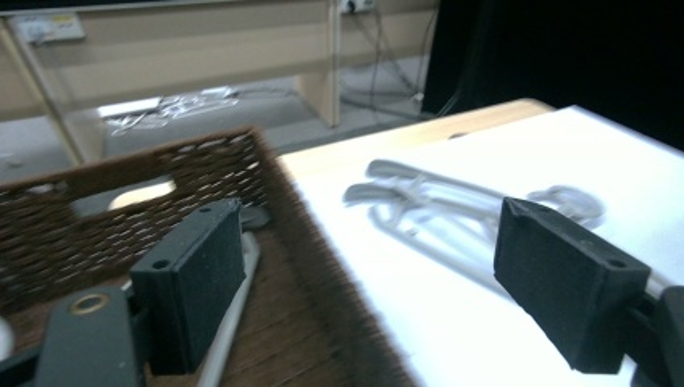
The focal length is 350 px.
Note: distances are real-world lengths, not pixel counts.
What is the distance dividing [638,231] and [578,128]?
0.251m

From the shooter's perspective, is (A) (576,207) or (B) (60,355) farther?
(A) (576,207)

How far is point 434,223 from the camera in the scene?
409 mm

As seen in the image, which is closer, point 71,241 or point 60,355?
point 60,355

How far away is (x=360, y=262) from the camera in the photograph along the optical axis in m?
0.363

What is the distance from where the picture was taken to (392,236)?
0.391m

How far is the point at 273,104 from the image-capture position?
2.069 meters

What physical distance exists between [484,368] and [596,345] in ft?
0.802

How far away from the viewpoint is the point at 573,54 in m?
1.065

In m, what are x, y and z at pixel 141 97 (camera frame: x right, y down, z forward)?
(-0.811, -0.387, 1.402)

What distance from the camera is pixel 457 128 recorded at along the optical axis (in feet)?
2.029

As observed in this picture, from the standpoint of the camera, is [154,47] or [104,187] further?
[154,47]

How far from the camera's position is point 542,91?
3.921 ft

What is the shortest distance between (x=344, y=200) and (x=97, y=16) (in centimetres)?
125.4

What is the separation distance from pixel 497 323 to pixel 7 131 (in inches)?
96.40

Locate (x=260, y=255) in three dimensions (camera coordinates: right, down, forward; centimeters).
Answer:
(-8.5, 6.4, 36.3)

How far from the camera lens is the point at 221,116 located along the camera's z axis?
194.0 centimetres

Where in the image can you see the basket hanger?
(237, 318)
